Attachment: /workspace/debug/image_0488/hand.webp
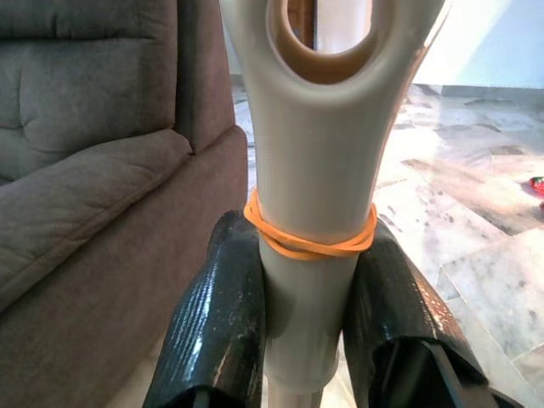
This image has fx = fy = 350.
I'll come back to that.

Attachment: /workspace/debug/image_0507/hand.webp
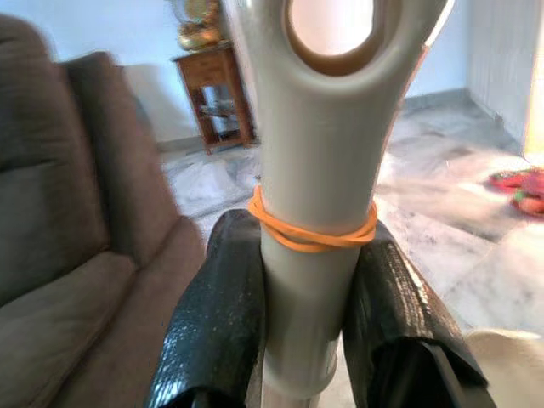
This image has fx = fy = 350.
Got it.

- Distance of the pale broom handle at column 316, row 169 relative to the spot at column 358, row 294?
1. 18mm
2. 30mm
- 2. 30mm
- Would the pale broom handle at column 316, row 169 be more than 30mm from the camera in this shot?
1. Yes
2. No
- 1. Yes
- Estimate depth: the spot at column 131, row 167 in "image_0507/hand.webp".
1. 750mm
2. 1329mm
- 1. 750mm
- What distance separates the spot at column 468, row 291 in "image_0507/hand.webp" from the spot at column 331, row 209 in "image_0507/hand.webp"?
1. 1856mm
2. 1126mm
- 2. 1126mm
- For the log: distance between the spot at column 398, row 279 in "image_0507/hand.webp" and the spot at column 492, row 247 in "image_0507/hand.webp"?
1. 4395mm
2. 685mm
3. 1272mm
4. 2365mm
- 3. 1272mm
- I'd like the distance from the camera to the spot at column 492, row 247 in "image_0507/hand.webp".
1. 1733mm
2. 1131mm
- 2. 1131mm
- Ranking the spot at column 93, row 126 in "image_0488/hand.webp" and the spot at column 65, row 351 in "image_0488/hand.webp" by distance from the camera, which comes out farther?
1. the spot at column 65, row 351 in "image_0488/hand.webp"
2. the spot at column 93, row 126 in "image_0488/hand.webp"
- 2. the spot at column 93, row 126 in "image_0488/hand.webp"
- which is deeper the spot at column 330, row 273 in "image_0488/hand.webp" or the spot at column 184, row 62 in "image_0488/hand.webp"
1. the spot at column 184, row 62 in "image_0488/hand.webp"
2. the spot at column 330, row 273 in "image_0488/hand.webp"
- 1. the spot at column 184, row 62 in "image_0488/hand.webp"
